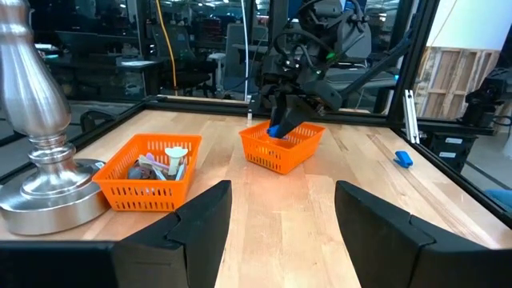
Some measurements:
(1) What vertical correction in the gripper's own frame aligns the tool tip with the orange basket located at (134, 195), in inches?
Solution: 5 inches down
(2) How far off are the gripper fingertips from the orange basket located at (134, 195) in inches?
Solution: 11 inches
